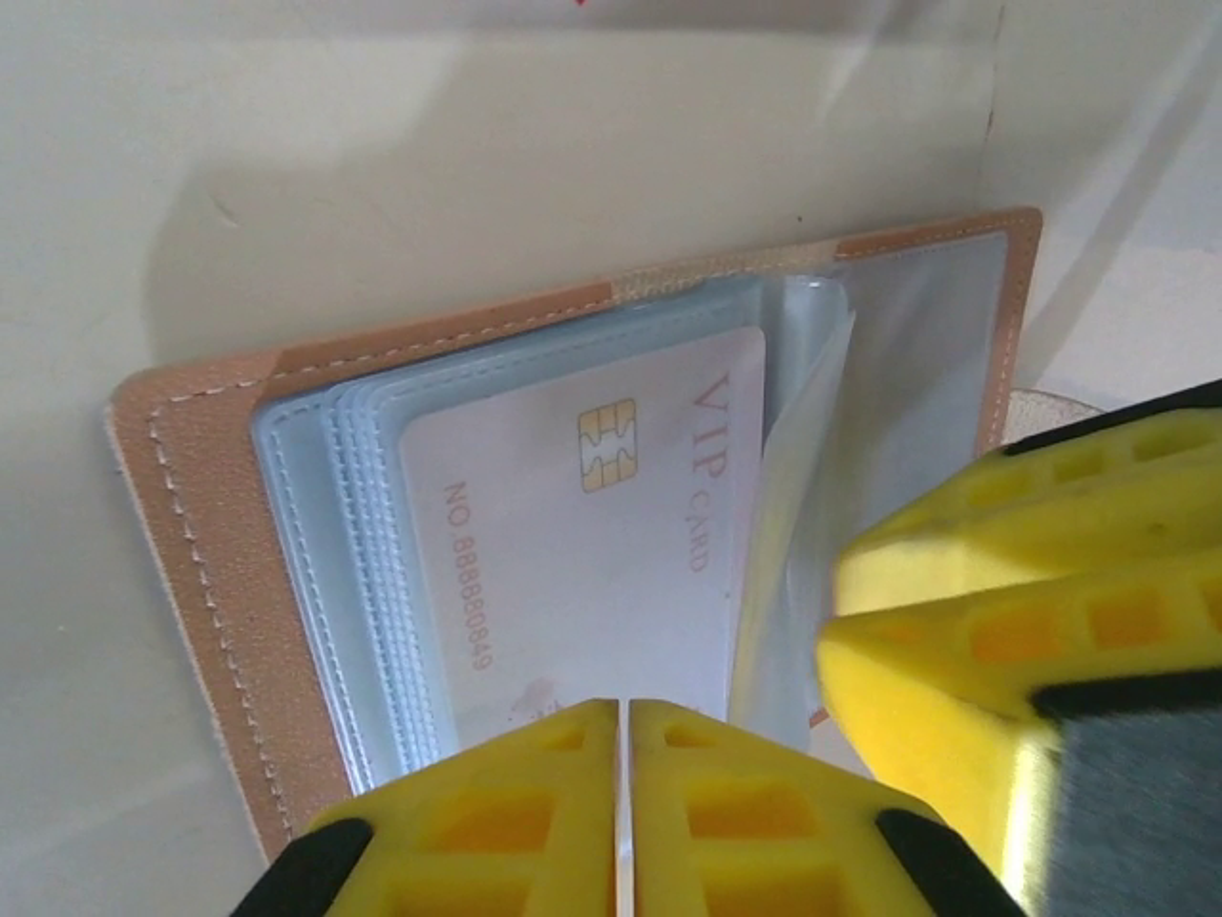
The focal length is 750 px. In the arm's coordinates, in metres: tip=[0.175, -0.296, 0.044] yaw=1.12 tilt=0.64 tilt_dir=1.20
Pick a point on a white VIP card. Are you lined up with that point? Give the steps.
White VIP card: at (575, 537)
Going straight down, the gripper lands at: (563, 678)
Error right in the picture: about 0.003 m
Error up in the picture: about 0.021 m
Picture right, in the arm's axes = (cos(yaw), sin(yaw)) = (cos(1.12), sin(1.12)) = (0.436, 0.900)
Picture up, in the arm's axes = (-sin(yaw), cos(yaw)) = (-0.900, 0.436)
Move = error right * picture right + error up * picture up = 0.003 * (0.436, 0.900) + 0.021 * (-0.900, 0.436) = (-0.018, 0.012) m
Target = tip + move = (0.175, -0.296) + (-0.018, 0.012) = (0.157, -0.284) m
Length of the move = sqrt((-0.018)^2 + 0.012^2) = 0.022 m
Lined up (within 0.02 m)? 0.022 >= 0.02, so no
